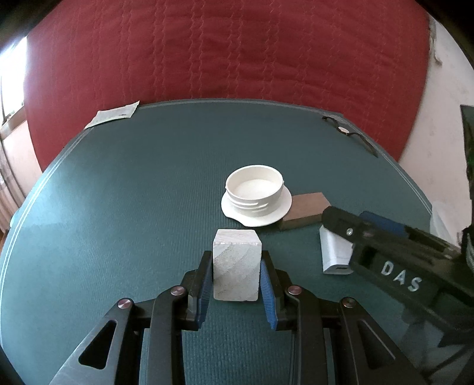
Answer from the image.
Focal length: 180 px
Subtracting the camera distance of the paper slip from that of the charger, is the result negative or positive?
=> negative
If one person said the paper slip is left of the pale stone block at (236, 268) and another said the pale stone block at (236, 268) is left of the paper slip, which claim would be right, the first claim or the second claim?
=> the first claim
Of the two ends of the x-interval covering the white lid-like cup and the paper slip, which, right or left, is set by the paper slip?
=> left
If a function returns true when its first argument is nearer the camera, does `check(the paper slip, the charger)` return true?
=> no
Which should a helper touch first if told to work through the objects from right to left in this photo, the white lid-like cup or the charger?
=> the charger
